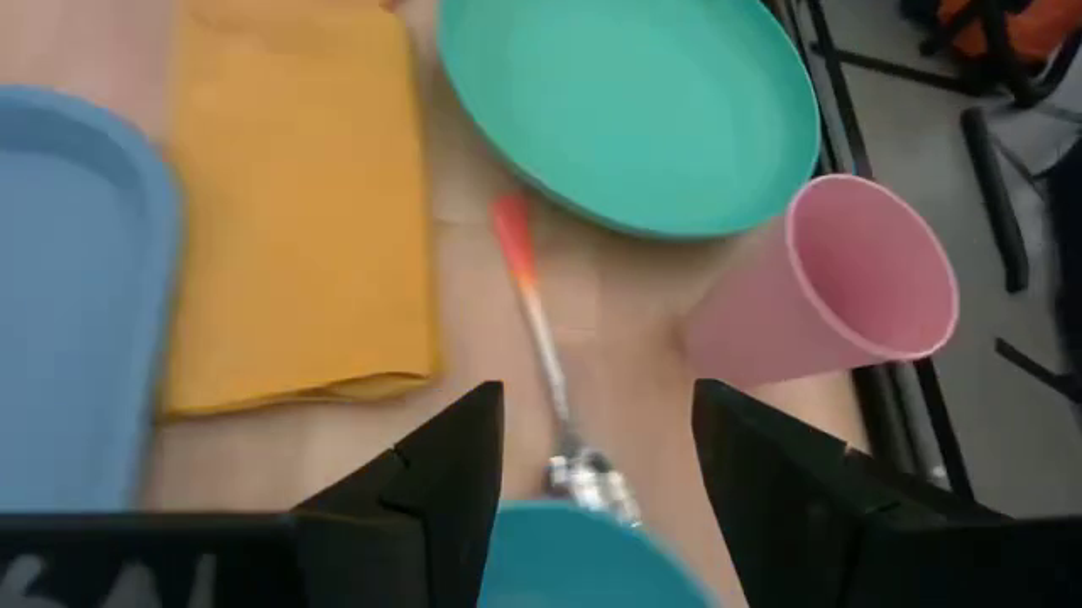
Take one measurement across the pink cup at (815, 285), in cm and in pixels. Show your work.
True span ≈ 7.3 cm
Edges: (799, 191), (830, 369)
Span in pixels = √((830 − 799)² + (369 − 191)²) = 181 px
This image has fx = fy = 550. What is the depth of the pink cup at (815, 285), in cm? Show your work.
Depth = focal length × true span / span in pixels = 550 × 7.3 / 181 = 22.2 cm
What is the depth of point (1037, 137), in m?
2.091
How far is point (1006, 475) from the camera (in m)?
1.412
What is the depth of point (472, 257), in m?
0.284
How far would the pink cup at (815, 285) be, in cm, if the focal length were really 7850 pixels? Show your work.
Depth = focal length × true span / span in pixels = 7850 × 7.3 / 181 = 316.6 cm
